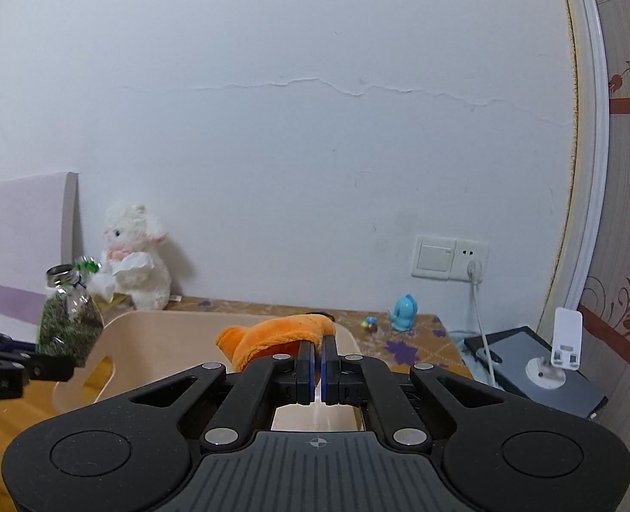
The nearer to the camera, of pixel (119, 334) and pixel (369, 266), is pixel (119, 334).
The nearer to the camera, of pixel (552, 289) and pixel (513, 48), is pixel (513, 48).
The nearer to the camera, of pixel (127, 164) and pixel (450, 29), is pixel (450, 29).
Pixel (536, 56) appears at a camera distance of 48.7 centimetres.
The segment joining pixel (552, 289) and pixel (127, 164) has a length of 105.9 centimetres.
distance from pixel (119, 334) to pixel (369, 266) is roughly 48.3 centimetres
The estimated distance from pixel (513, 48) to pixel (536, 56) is 6.6 centimetres.
